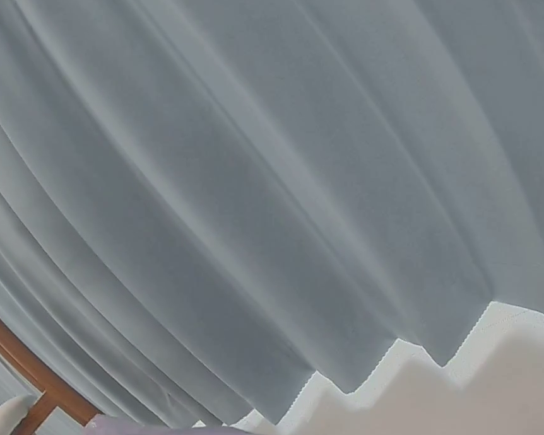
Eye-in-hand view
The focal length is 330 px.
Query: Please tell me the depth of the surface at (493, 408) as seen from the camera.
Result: ~29.1 centimetres
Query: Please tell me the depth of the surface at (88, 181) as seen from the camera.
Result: ~57.0 centimetres
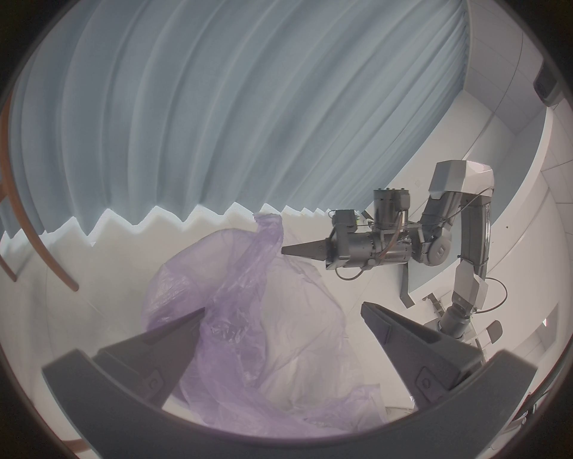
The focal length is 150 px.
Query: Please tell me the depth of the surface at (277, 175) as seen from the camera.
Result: ~70.4 centimetres
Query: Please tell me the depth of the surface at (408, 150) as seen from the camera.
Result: ~138.5 centimetres
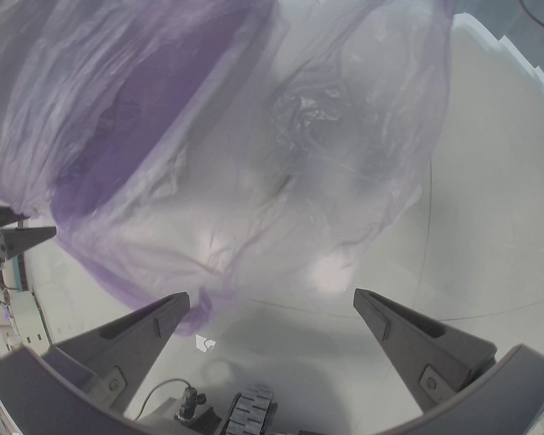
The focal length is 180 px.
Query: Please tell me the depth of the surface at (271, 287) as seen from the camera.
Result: ~26.2 centimetres
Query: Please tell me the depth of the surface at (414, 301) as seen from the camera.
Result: ~21.4 centimetres
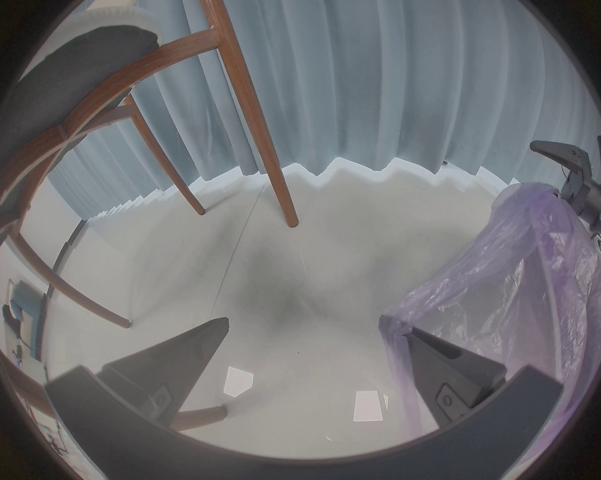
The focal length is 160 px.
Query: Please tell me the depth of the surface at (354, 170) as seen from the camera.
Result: ~50.0 centimetres
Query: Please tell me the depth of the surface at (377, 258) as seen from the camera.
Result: ~31.1 centimetres
